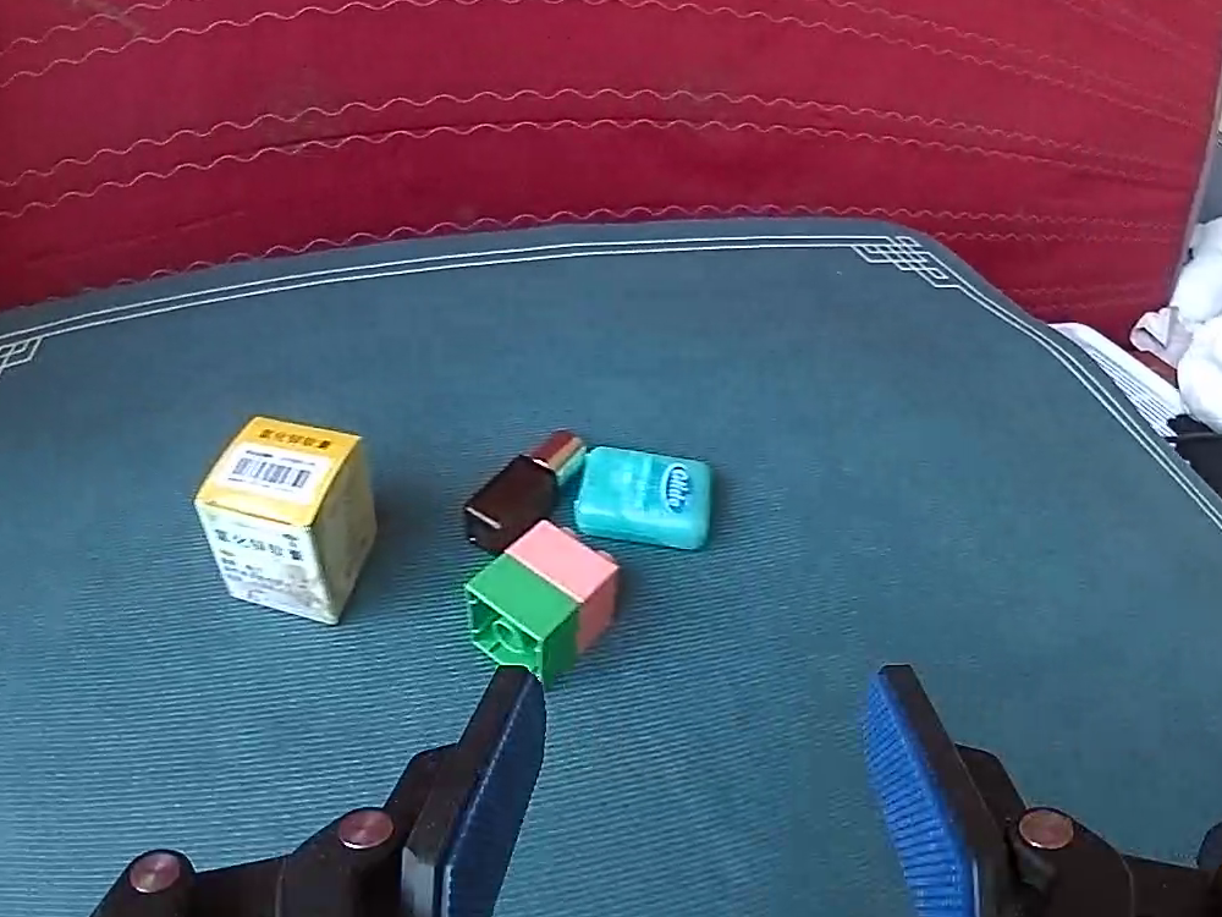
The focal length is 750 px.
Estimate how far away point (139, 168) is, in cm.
38.0
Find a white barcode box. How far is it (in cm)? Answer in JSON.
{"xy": [285, 509], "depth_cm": 20.1}
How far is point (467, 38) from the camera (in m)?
0.447
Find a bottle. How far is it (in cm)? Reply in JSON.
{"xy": [651, 498], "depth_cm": 28.1}
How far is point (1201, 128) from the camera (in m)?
0.888
